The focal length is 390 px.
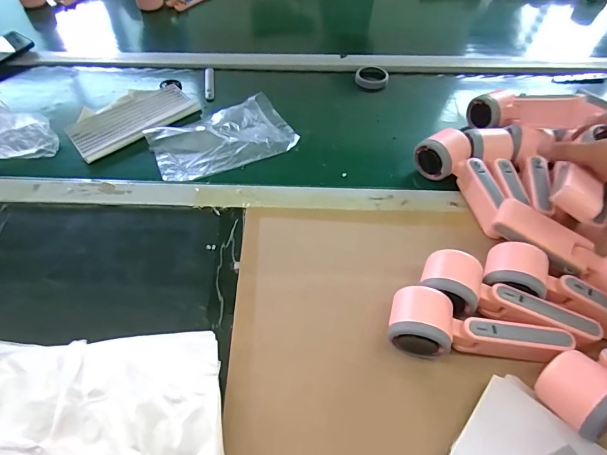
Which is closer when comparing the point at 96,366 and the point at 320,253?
the point at 96,366

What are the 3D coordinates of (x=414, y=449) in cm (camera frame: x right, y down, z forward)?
(9.7, 19.6, 34.8)

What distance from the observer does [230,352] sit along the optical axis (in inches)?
15.78

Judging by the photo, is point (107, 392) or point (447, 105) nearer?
point (107, 392)

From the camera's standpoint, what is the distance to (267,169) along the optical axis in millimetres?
567

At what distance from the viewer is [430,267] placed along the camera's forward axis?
43.1 cm

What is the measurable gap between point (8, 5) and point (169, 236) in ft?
2.67

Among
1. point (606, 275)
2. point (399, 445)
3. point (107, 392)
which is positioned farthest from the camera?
point (606, 275)

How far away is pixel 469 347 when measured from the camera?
0.40 m

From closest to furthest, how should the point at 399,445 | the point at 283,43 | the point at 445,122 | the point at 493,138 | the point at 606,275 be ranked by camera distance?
the point at 399,445 < the point at 606,275 < the point at 493,138 < the point at 445,122 < the point at 283,43

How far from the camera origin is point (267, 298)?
0.44 meters

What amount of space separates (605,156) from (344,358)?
35.0 centimetres

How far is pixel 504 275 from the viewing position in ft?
1.37

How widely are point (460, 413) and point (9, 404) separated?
38.7 centimetres

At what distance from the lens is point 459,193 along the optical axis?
539 mm

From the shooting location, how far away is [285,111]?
0.63m

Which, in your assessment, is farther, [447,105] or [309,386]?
[447,105]

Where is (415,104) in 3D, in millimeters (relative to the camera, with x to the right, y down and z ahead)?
(188, -208, 669)

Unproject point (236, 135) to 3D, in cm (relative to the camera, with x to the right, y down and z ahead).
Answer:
(-10.5, -14.2, 58.9)

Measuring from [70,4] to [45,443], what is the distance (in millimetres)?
904

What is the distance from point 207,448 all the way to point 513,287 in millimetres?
332

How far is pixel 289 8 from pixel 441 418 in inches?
46.72

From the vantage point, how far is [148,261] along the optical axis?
1.518 feet
